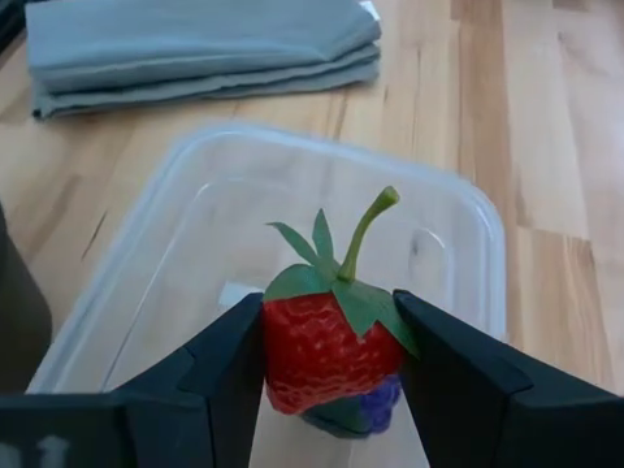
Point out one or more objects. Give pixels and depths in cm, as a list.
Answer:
- red strawberry [321,342]: 8.8 cm

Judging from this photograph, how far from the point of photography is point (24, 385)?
17.4 cm

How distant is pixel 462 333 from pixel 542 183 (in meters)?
0.230

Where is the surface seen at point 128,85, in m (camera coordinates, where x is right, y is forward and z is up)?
(-0.119, 0.264, 0.096)

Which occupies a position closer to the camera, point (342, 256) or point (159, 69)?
point (342, 256)

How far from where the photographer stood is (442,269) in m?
0.235

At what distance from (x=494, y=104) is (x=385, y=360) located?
270 mm

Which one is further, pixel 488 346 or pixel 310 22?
pixel 310 22

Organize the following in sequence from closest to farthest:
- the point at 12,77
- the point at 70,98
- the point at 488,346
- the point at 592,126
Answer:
the point at 488,346 < the point at 70,98 < the point at 12,77 < the point at 592,126

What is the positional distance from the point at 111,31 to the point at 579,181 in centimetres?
32.0

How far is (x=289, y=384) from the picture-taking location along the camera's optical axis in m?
0.091

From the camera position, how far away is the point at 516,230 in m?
0.252

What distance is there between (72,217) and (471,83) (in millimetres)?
283

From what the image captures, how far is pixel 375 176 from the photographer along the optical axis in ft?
0.525

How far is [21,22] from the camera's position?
29.5 cm

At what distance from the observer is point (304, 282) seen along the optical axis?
0.097 metres

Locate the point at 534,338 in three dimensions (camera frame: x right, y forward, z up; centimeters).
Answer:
(11.3, 21.9, -5.3)

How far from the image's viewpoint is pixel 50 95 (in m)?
0.249
